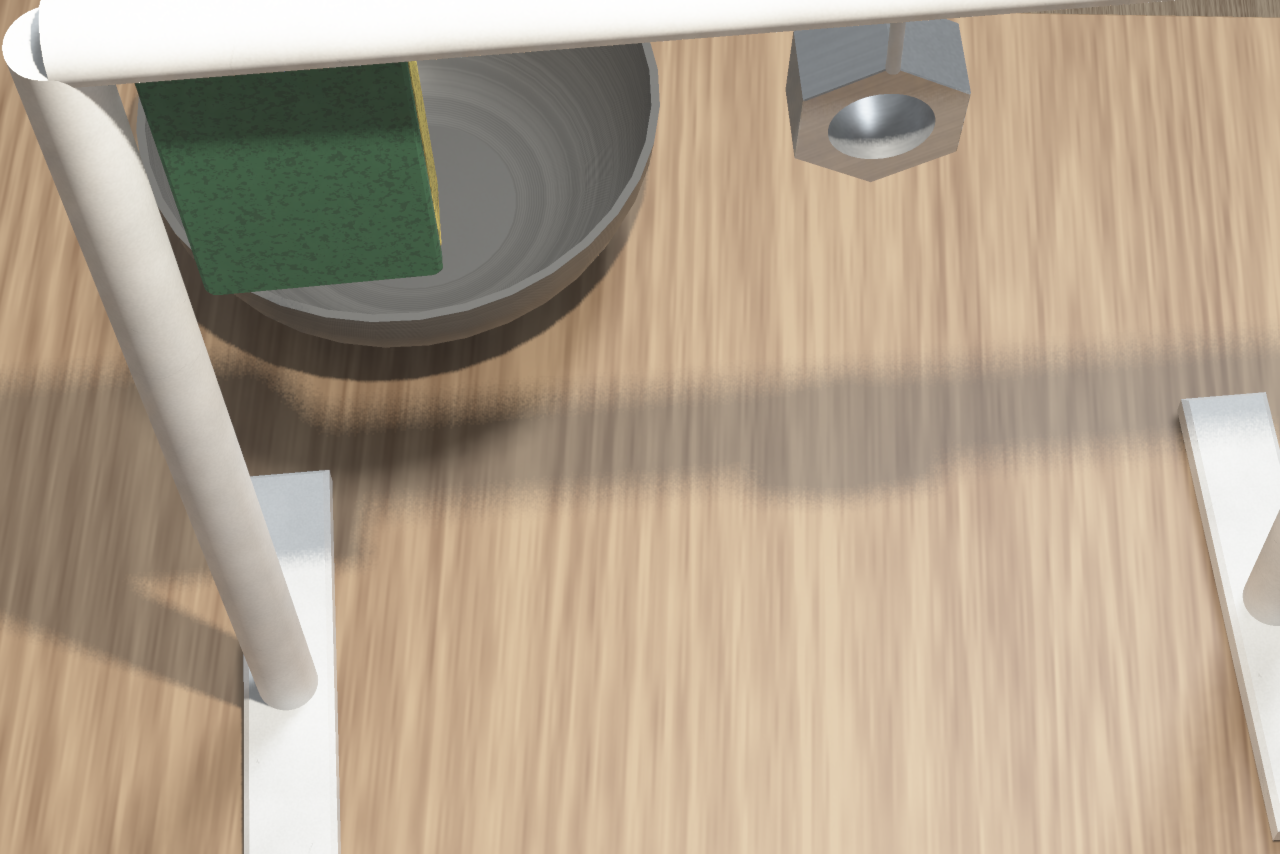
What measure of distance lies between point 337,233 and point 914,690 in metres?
0.31

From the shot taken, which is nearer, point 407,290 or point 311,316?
point 311,316

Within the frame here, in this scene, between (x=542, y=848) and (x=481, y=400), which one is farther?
(x=481, y=400)

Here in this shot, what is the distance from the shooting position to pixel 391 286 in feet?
2.90

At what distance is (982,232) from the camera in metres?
0.90

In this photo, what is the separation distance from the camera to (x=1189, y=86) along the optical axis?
3.040 feet

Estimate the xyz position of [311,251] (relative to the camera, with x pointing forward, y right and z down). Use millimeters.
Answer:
(579, -79, -42)

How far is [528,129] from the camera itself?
913 millimetres

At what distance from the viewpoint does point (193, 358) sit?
23.94 inches

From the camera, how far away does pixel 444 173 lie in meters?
0.91

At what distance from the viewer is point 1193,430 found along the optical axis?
33.05 inches

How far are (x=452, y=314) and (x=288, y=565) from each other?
0.10 metres

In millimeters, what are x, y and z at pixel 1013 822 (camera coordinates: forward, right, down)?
(783, 121, 128)

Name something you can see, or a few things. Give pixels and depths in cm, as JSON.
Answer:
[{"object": "nut", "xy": [882, 120], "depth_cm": 57.2}]

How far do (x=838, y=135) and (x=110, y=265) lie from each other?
17.3 cm

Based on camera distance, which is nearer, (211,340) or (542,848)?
(542,848)

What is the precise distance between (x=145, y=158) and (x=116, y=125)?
0.32m

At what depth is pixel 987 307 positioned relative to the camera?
34.62 inches
